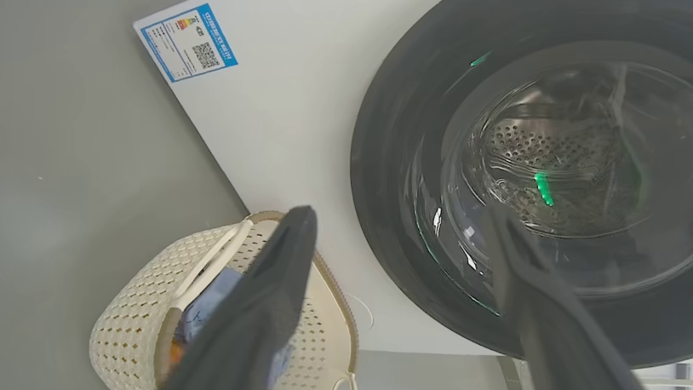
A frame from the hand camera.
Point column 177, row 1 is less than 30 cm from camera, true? no
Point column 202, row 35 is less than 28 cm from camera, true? no
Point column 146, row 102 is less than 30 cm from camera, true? no
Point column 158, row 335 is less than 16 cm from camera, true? no
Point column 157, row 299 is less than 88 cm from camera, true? yes
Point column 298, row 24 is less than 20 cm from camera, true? no
